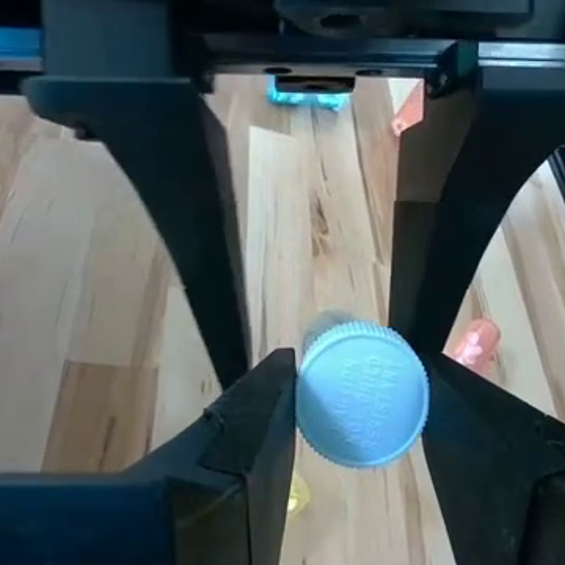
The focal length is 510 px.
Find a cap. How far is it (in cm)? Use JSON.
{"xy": [363, 397], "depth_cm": 9.2}
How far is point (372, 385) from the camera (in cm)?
9.3
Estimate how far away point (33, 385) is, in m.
0.228
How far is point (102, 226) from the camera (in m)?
0.280
